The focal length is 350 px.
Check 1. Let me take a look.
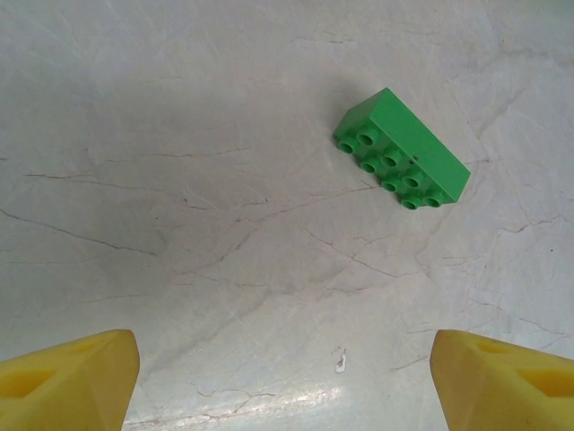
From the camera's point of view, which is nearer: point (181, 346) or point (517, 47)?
point (181, 346)
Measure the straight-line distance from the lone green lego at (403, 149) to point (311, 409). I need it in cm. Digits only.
13.1
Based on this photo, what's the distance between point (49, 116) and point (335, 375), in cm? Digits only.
17.1
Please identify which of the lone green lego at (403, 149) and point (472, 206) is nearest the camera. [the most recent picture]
lone green lego at (403, 149)
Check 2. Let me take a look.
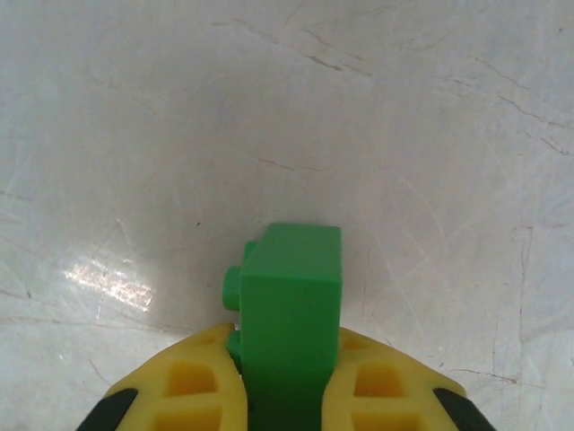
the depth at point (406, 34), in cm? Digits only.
8.6
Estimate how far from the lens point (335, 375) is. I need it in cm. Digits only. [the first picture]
17.5
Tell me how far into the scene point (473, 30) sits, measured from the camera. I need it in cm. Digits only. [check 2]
8.9
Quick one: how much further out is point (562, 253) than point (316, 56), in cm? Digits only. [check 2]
2.7
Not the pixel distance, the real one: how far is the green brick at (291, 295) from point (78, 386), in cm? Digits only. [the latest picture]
7.8
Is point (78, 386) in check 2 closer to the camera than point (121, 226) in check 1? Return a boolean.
true
